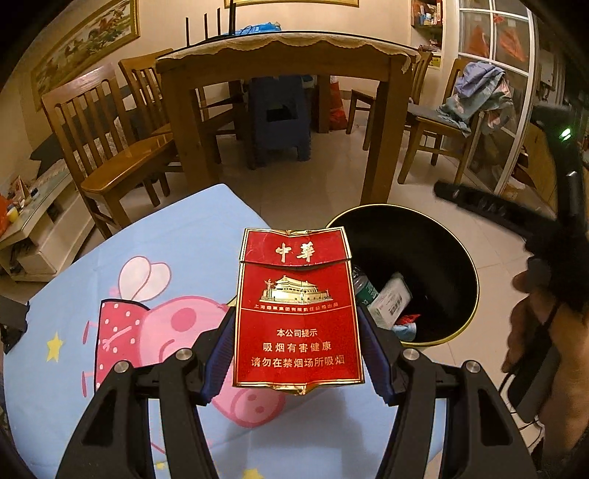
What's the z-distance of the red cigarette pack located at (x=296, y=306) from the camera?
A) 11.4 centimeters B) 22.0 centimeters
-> A) 11.4 centimeters
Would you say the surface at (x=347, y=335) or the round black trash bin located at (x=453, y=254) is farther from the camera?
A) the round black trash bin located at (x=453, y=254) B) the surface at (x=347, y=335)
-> A) the round black trash bin located at (x=453, y=254)
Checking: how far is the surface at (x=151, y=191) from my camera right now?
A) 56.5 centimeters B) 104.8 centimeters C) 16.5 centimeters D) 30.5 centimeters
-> B) 104.8 centimeters
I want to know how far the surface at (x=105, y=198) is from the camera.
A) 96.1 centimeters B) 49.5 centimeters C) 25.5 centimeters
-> B) 49.5 centimeters
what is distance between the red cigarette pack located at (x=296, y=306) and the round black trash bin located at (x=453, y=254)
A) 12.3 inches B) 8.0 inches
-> A) 12.3 inches
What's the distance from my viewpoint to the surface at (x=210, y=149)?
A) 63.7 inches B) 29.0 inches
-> B) 29.0 inches
